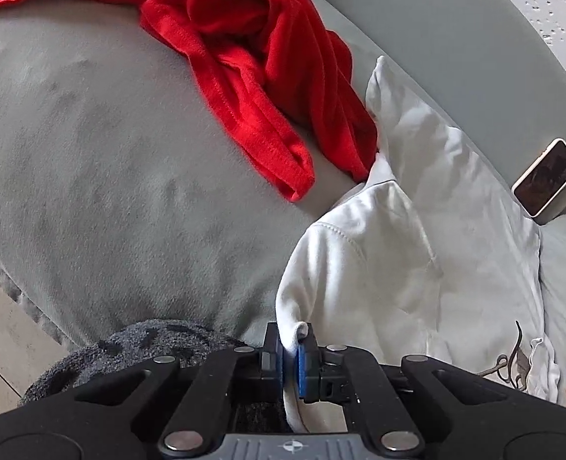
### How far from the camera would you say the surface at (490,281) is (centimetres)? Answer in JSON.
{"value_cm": 37.5}

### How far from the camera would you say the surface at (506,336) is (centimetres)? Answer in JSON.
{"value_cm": 32.4}

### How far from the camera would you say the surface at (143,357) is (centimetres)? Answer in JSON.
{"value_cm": 14.4}

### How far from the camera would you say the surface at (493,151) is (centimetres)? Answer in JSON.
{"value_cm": 60.8}

